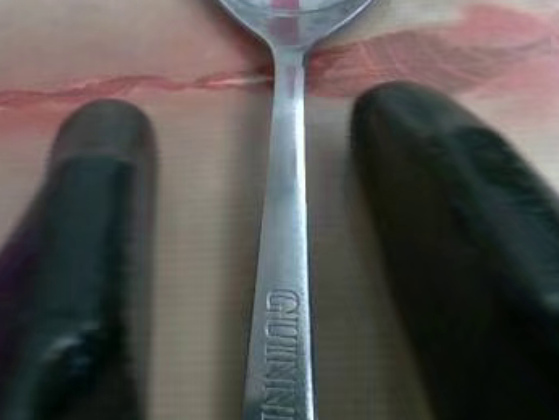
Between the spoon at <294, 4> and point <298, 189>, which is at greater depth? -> spoon at <294, 4>
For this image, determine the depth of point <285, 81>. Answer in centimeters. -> 10.8
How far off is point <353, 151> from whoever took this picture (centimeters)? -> 10.7
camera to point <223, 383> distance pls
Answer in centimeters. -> 8.7
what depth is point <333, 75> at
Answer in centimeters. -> 11.2
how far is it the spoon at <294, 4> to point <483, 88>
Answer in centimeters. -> 3.9
